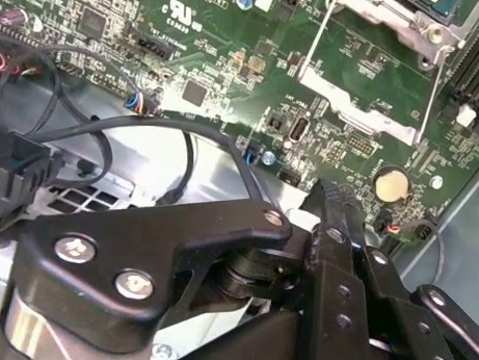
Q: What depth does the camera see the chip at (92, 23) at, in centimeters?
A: 20.8
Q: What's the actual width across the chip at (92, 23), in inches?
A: 0.5
